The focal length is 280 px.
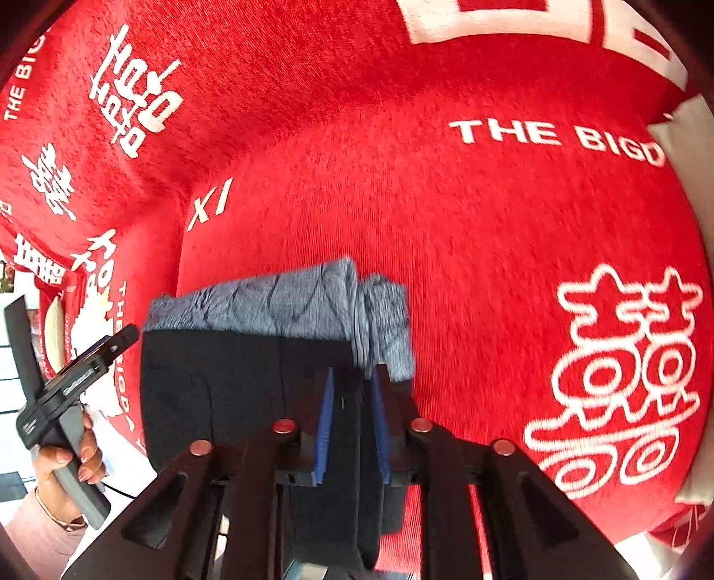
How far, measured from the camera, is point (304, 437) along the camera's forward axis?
74mm

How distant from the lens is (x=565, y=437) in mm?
122

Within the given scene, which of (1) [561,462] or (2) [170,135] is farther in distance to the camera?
(2) [170,135]

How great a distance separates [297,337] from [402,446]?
79 millimetres

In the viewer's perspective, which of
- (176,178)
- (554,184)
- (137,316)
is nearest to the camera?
(554,184)

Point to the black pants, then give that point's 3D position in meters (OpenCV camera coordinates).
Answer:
(231,379), at (-0.074, 0.047, 0.154)

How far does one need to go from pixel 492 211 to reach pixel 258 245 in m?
0.198

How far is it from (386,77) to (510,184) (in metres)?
0.136

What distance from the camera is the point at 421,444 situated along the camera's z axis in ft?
0.231

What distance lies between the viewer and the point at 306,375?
0.132m

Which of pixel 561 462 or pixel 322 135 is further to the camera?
pixel 322 135

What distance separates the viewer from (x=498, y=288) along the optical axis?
6.01 inches

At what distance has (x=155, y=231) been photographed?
367 millimetres

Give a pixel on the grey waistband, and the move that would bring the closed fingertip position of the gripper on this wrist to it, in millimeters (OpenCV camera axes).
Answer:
[276,303], offset (-39, -37, 6)

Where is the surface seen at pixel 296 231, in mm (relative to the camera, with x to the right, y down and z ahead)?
(-46, -61, 222)

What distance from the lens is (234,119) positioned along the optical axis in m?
0.208

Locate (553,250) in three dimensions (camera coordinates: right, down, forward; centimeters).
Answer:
(13.1, -3.5, 14.0)

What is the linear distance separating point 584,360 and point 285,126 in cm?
32.8

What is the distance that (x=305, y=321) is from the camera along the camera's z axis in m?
0.129
